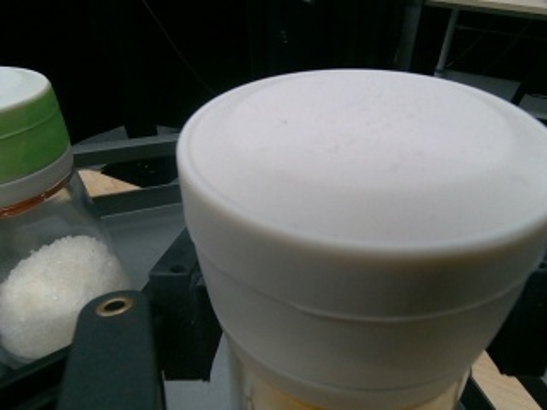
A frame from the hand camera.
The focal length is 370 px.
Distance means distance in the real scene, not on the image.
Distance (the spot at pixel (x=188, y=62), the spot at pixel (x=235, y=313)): 156 centimetres.
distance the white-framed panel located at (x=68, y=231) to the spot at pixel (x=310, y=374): White-framed panel not found.
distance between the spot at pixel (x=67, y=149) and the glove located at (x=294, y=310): Glove not visible.
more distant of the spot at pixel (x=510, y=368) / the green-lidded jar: The green-lidded jar.
